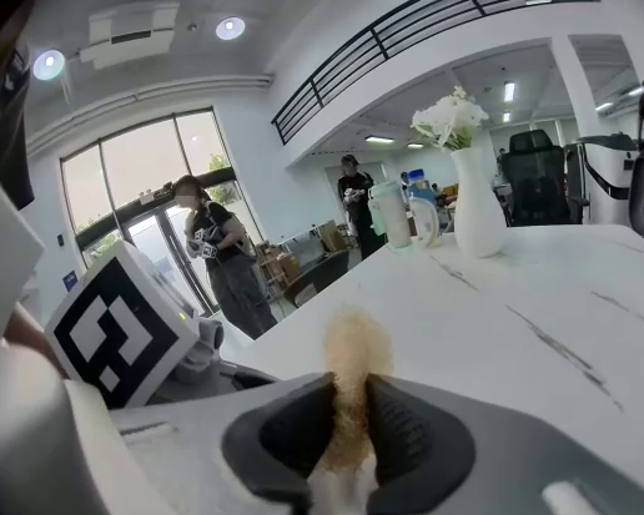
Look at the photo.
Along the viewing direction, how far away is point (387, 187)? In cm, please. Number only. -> 48
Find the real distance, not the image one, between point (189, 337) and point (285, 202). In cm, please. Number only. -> 455
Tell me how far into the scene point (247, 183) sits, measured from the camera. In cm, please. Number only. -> 400
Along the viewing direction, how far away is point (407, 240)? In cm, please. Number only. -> 52
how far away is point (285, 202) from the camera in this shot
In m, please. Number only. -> 4.36
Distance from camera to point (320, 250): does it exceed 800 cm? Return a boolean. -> false
